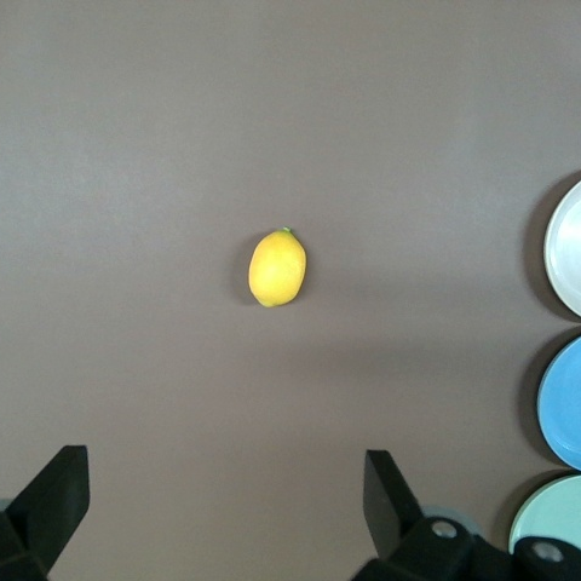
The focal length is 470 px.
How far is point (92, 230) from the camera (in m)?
0.559
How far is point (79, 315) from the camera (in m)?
0.570
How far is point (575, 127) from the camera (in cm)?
57.2
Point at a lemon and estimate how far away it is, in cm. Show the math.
Pixel: (279, 263)
Opposite edges: (271, 306), (284, 228)
Apparent size = sqrt((284 - 271)^2 + (306 - 228)^2) = 79 px
Real size ≈ 9.0 cm
Depth = focal length * real size / apparent size = 470 * 9.0 / 79 = 53.5 cm
